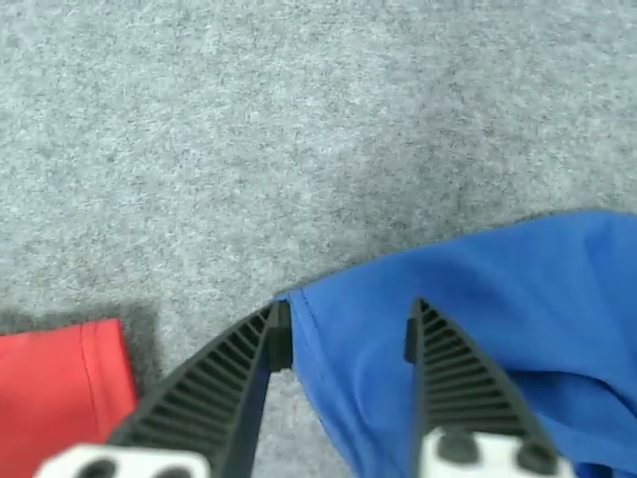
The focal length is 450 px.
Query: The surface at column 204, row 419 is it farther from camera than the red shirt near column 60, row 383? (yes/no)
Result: no
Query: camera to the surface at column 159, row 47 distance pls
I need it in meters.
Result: ~0.251 m
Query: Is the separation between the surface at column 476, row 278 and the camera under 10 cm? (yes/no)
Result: no
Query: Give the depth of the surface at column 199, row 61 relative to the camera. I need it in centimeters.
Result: ~24.9 cm
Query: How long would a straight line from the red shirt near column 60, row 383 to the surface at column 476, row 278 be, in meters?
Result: ~0.187 m
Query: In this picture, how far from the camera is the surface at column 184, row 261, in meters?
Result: ~0.232 m
